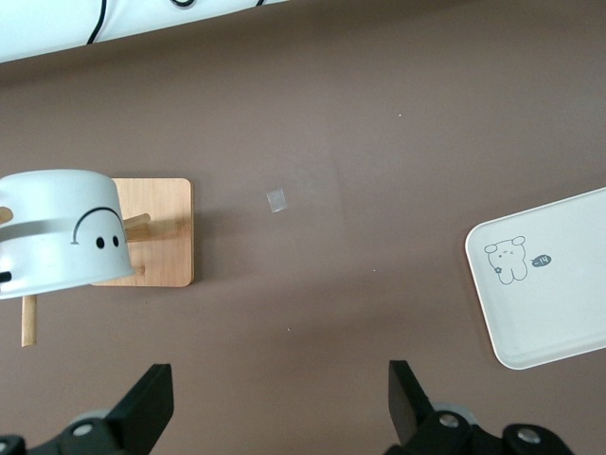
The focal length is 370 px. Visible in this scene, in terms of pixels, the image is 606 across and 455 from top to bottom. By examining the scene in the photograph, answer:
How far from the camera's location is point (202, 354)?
54.8 cm

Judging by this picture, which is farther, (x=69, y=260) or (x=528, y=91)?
(x=528, y=91)

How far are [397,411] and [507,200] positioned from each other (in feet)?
1.569

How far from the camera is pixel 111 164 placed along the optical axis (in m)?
0.549

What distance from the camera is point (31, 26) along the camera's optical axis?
552 mm

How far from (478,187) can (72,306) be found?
0.632m

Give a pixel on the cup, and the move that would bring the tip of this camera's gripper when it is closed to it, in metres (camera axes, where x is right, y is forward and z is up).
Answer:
(59, 233), offset (-0.166, 0.095, 0.061)

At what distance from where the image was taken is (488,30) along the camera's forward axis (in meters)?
0.523

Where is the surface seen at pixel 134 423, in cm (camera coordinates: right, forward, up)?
(-5.6, 11.8, -6.2)

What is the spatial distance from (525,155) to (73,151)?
668 mm

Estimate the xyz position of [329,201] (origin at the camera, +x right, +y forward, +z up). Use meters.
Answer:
(0.035, 0.536, 0.044)

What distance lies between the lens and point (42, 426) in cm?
56.0

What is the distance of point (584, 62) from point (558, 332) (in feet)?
1.267

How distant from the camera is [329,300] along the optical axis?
0.538 meters

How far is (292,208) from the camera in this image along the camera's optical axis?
539 mm

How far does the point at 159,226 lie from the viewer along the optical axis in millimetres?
541

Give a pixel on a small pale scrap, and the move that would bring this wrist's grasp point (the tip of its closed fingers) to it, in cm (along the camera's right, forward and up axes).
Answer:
(277, 199), offset (-3.1, 37.5, 10.9)

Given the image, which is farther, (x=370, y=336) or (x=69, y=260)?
(x=370, y=336)
